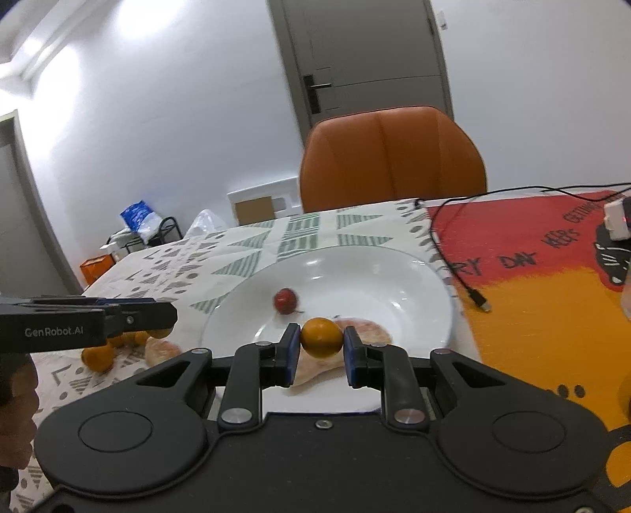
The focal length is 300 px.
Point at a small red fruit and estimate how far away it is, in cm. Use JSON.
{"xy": [286, 300], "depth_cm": 28.2}
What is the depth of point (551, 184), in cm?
71.6
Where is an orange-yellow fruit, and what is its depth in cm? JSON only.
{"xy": [320, 335], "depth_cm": 12.9}
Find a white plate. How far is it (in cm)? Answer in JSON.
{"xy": [382, 285], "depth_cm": 28.1}
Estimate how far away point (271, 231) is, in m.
0.508
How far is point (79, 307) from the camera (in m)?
0.113
